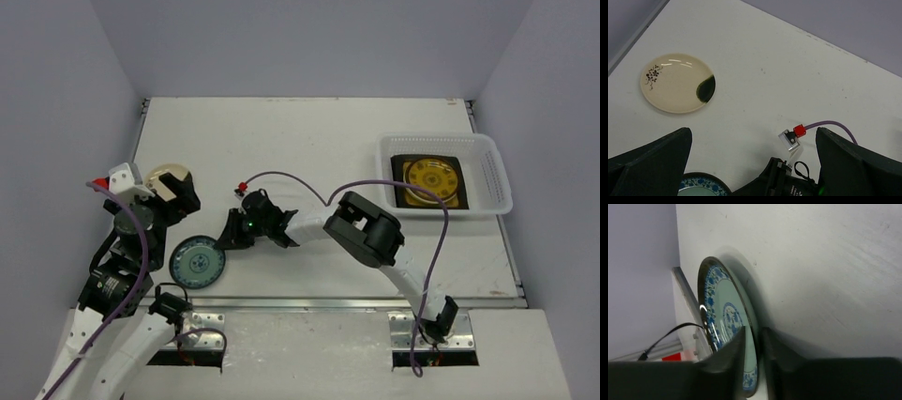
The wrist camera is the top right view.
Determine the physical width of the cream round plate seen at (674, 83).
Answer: ~149 millimetres
